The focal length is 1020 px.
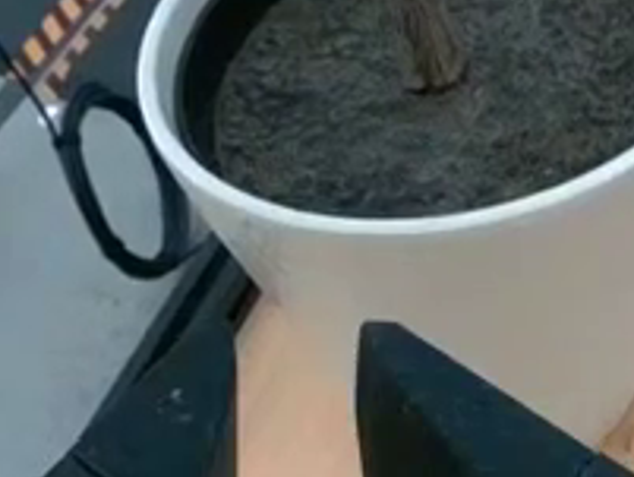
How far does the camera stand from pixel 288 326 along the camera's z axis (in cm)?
35.0

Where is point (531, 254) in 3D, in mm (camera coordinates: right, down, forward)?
(39, 3, 195)

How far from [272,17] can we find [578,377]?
11.6cm

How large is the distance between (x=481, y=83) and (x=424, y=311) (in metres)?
0.054

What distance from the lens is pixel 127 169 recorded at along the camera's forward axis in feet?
5.321

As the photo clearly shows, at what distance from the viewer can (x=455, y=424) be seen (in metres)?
0.082

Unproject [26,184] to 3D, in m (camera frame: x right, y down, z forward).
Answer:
(-0.483, -0.089, 1.656)

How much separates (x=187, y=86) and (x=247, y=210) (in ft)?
0.186

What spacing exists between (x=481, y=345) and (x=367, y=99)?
0.060 metres

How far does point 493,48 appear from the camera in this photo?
0.232 m

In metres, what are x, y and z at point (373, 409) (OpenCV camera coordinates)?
(0.005, 0.016, 0.098)

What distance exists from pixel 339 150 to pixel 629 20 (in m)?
0.068

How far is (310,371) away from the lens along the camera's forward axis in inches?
13.26

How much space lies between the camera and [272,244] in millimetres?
200

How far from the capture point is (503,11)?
0.239 metres

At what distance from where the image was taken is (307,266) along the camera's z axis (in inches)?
7.95

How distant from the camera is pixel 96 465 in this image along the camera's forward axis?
73 millimetres
